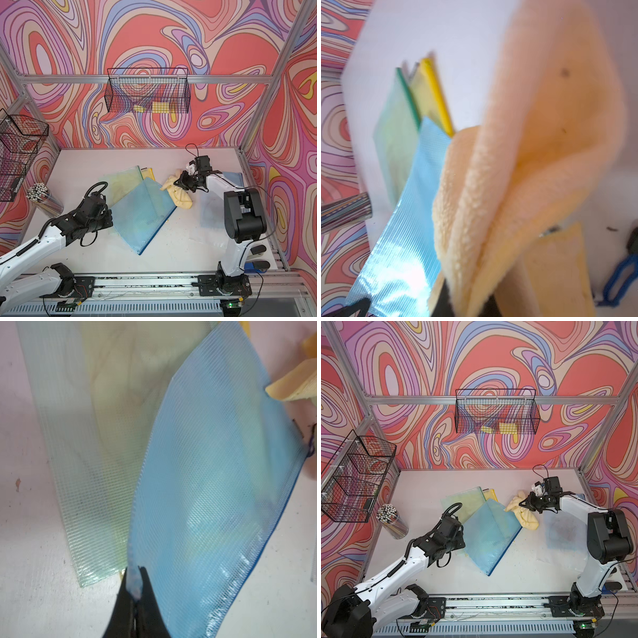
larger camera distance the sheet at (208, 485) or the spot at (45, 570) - the sheet at (208, 485)
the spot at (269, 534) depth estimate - 11 inches
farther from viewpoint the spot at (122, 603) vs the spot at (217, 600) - the spot at (217, 600)
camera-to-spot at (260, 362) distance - 11 inches
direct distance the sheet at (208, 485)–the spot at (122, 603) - 7 inches
